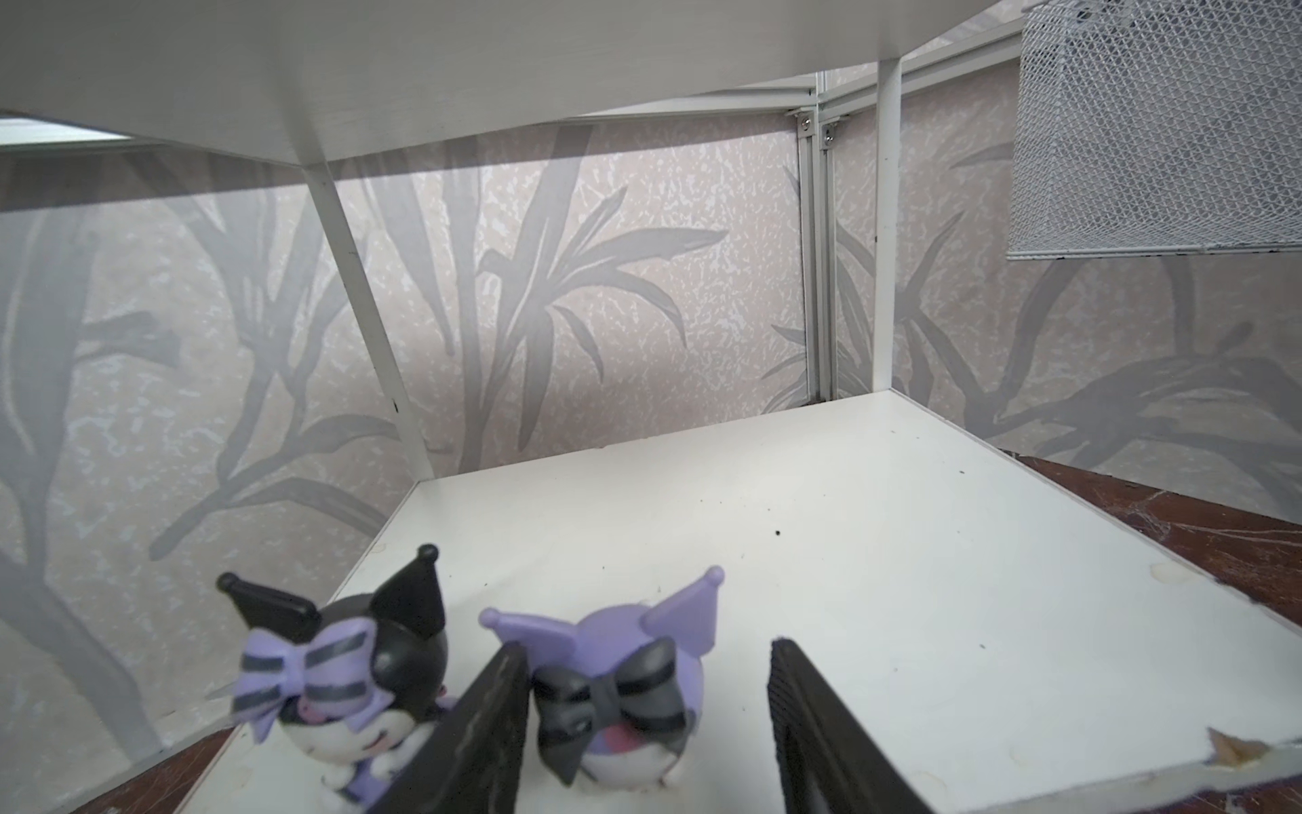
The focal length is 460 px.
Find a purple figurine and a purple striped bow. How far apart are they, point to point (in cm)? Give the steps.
Purple figurine: pixel (617, 668), depth ≈ 8.7 cm
Purple striped bow: pixel (319, 671), depth ≈ 9.1 cm
Difference in the image plane ≈ 6.0 cm
Depth difference = 9.1 - 8.7 = 0.4 cm
Straight-line distance = sqrt(difference in the image plane^2 + depth difference^2) = sqrt(6.0^2 + 0.4^2) = 6.0 cm
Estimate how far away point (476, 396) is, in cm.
45.1
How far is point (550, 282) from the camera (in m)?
0.471
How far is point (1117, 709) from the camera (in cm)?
10.4
